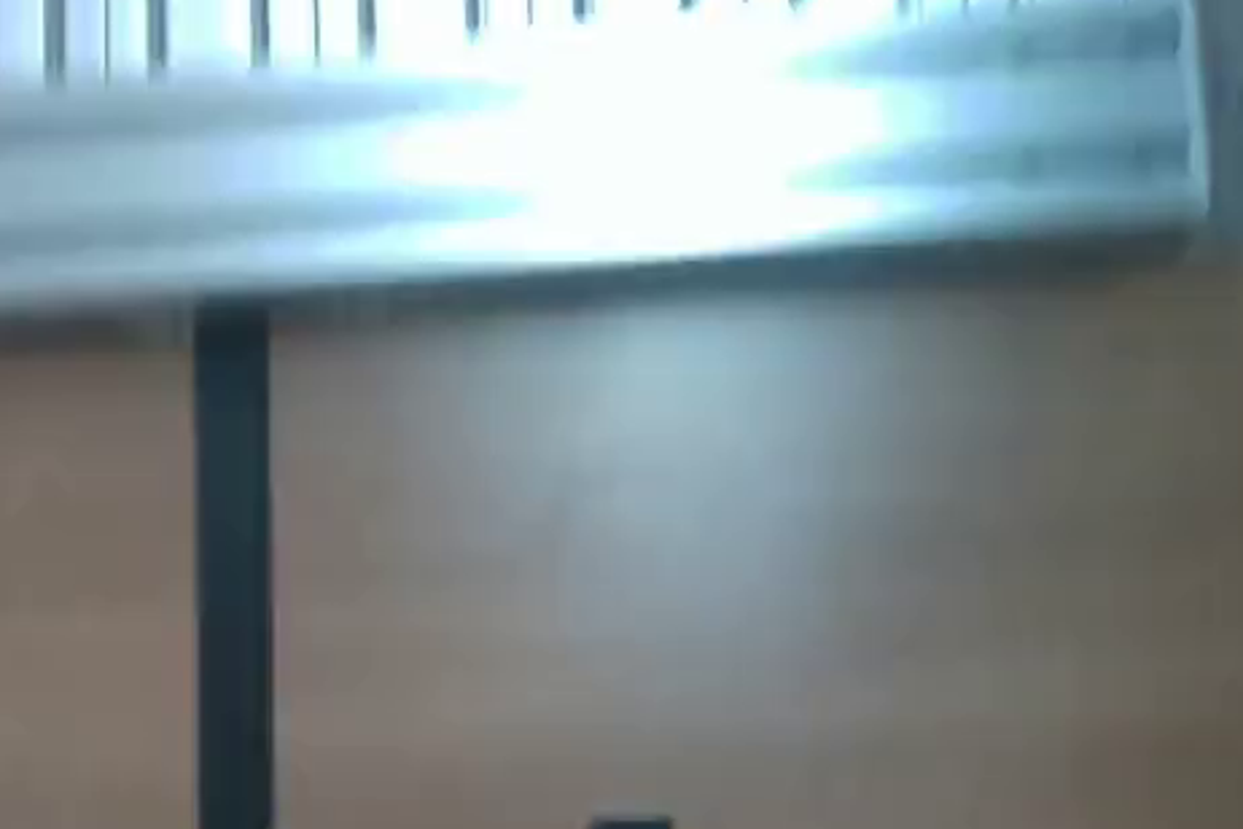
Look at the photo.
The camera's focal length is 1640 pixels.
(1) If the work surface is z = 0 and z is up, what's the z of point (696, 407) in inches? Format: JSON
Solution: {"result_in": 0.0}
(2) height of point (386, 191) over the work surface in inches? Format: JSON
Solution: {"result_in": 2.4}
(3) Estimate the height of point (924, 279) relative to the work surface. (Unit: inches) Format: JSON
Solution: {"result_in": 0.0}
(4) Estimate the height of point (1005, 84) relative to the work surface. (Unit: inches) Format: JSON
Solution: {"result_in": 2.2}
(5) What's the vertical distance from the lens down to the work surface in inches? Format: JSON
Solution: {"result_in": 19.3}
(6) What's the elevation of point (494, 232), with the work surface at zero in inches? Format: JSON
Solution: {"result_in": 2.3}
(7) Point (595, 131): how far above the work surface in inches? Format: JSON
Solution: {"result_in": 2.4}
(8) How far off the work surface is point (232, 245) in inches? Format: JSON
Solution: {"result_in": 2.3}
